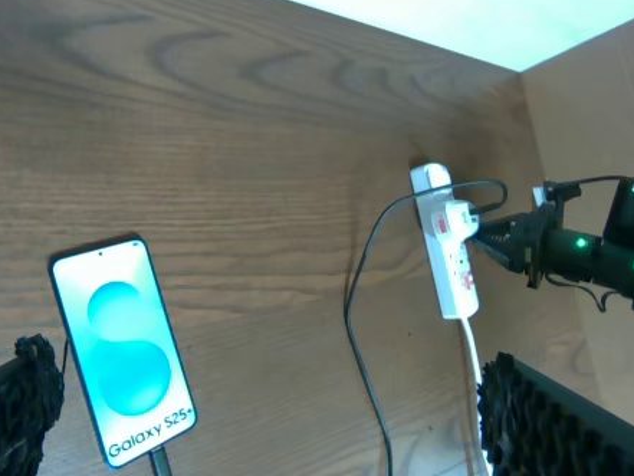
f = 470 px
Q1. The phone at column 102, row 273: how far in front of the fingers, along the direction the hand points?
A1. 226 mm in the pointing direction.

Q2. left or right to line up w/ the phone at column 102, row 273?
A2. The answer is left.

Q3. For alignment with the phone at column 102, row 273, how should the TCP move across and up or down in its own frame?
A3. Go 129 mm to the left and 121 mm down.

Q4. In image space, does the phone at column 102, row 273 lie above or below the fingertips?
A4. The phone at column 102, row 273 appears above the fingertips in the camera image.

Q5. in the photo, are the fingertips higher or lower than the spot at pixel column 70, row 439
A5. The fingertips are higher in the photo.

